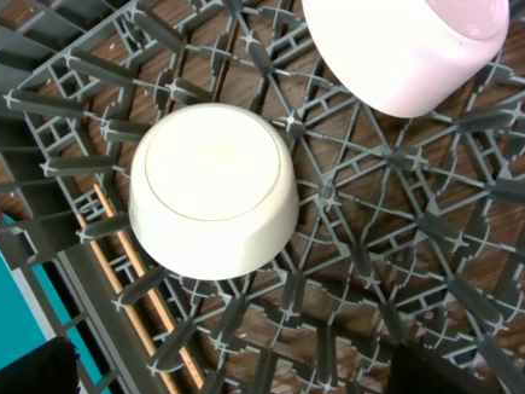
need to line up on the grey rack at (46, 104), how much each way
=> Left 141 millimetres, then up 25 millimetres.
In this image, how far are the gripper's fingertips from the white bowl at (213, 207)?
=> 133 millimetres.
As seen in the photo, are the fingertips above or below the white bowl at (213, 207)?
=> Below.
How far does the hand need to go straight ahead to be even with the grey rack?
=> 229 millimetres.
